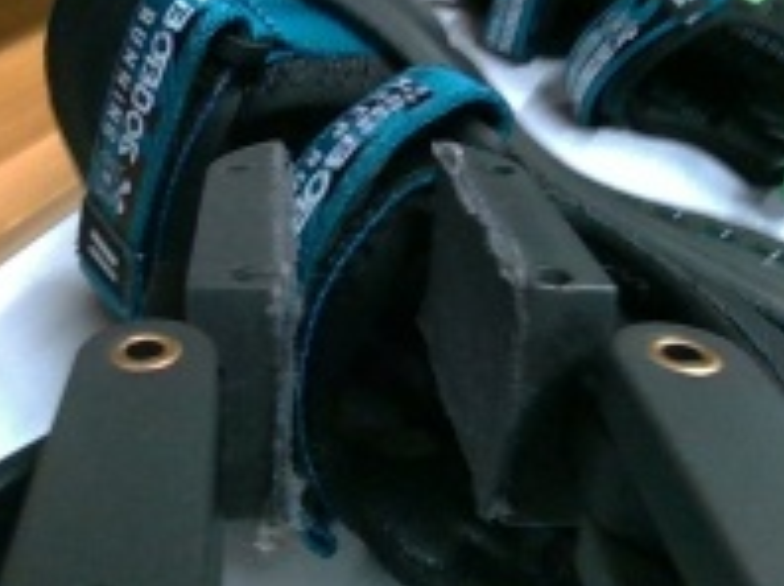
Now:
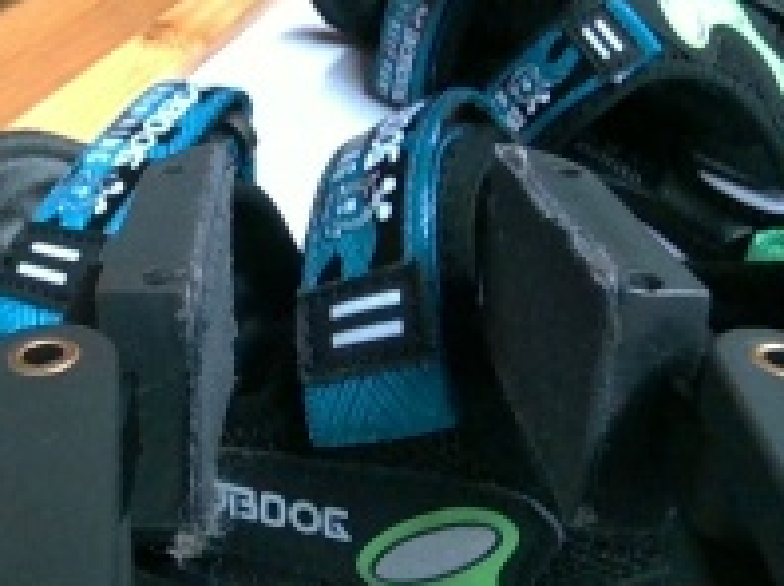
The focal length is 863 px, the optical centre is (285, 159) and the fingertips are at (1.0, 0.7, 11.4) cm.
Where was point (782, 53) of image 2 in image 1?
out of view
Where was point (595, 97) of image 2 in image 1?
[671, 35]
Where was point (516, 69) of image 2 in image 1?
[609, 13]
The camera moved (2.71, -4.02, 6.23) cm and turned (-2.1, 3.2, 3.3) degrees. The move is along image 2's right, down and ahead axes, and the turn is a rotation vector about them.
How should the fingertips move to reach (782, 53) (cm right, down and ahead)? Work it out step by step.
Match in image 1: out of view, so can't triangulate
Estimated depth ≈ 22.2 cm
Right of the camera = (x - centre x) * depth / focal length = (782 - 285) * 22.2 / 863 = 12.8 cm
Down from the camera = (y - centre y) * depth / focal length = (53 - 159) * 22.2 / 863 = -2.7 cm
From the fingertips = (right, down, depth) - fingertips = (12.8, -2.7, 22.2) - (1.0, 0.7, 11.4) = (11.8, -3.4, 10.8) cm
Between the fingers? no
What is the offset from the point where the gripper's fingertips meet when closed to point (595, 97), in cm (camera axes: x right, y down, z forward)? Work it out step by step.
Match in image 1: (671, 35)
Lens distortion: small
Without the rotation = (671, 35) rotated by (2.1, -3.2, -3.3) degrees = (608, -15)
Parallax in y = -15 - 97 = -112 px
Pixels from centre = -15 - 159 = -174 px
Depth = (focal length * move down - pixels from centre * move ahead) / parallax = (863 * (-4.02) - (-174) * 6.23) / (-112) = (-3469.26 - (-1084.02)) / (-112) = -2385.24 / (-112) = 21.3 cm
Right of the camera = (x - centre x) * depth / focal length = (595 - 285) * 21.3 / 863 = 7.7 cm
Down from the camera = (y - centre y) * depth / focal length = (97 - 159) * 21.3 / 863 = -1.5 cm
From the fingertips = (right, down, depth) - fingertips = (7.7, -1.5, 21.3) - (1.0, 0.7, 11.4) = (6.7, -2.2, 9.9) cm
Between the fingers? no
